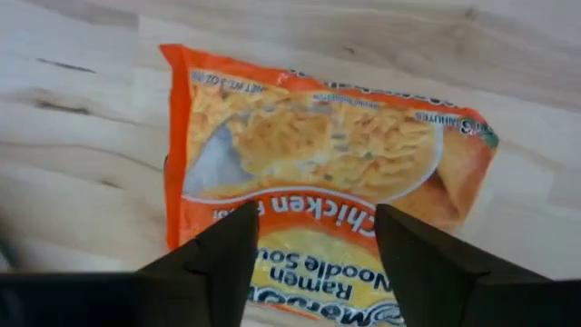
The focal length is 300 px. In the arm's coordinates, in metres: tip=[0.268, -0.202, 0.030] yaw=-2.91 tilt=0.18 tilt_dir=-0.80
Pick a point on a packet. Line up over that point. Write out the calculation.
Packet: pixel (323, 148)
Going straight down, the gripper lands at: (319, 204)
Error right in the image ≈ 0.000 m
Error up in the image ≈ 0.023 m
Image right, in the arm's axes = (cos(yaw), sin(yaw)) = (cos(-2.91), sin(-2.91)) = (-0.973, -0.230)
Image up, in the arm's axes = (-sin(yaw), cos(yaw)) = (0.230, -0.973)
Move = error right × image right + error up × image up = 0.000 × (-0.973, -0.230) + 0.023 × (0.230, -0.973) = (0.005, -0.022) m
Target = tip + move = (0.268, -0.202) + (0.005, -0.022) = (0.273, -0.224) m
Length of the move = √(0.005² + (-0.022)²) = 0.023 m
Lined up before the move (within 0.02 m)? 0.023 ≥ 0.02, so no
